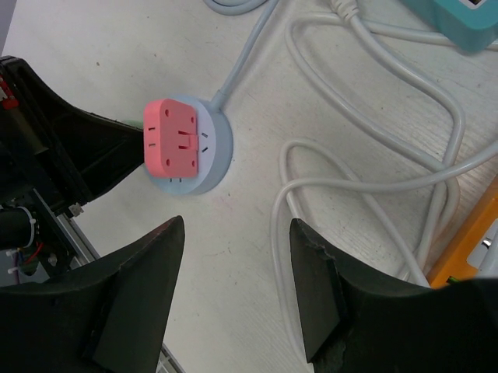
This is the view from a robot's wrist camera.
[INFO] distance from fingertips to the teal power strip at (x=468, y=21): 0.18 m
